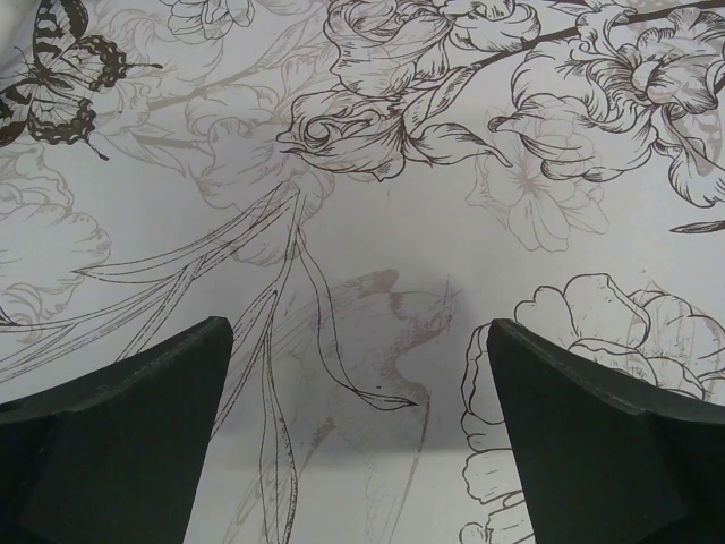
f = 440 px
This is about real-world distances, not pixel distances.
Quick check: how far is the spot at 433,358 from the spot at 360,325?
2.9 centimeters.

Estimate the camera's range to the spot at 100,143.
18.2 centimeters.

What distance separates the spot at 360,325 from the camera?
16.7 centimeters.

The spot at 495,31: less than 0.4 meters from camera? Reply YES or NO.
YES.

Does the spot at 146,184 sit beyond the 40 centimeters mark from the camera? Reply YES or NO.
NO.

